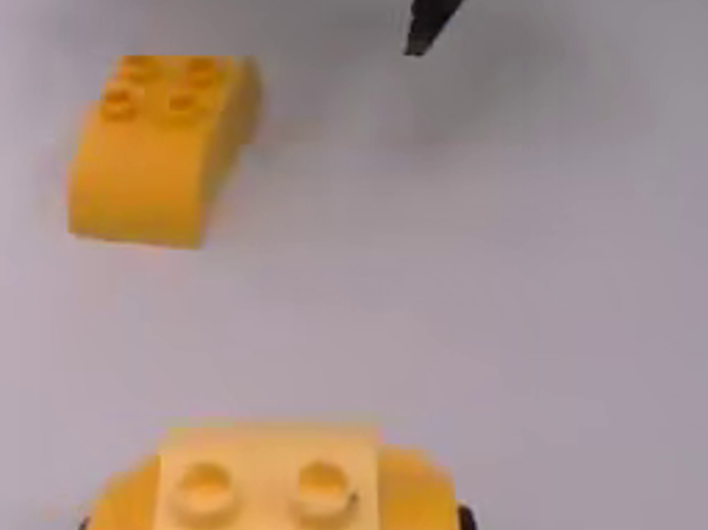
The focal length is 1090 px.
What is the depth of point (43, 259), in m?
0.25
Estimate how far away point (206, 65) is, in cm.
26.5
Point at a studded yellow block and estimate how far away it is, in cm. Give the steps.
Pixel: (173, 117)
Edge pixels: (86, 135), (231, 159)
Size in pixels = sqrt((231 - 86)^2 + (159 - 135)^2) = 147 px
Physical size: about 3.4 cm
Distance from the camera = focal length * physical size / size in pixels = 1090 * 3.4 / 147 = 25.2 cm
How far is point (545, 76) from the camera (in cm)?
29.0
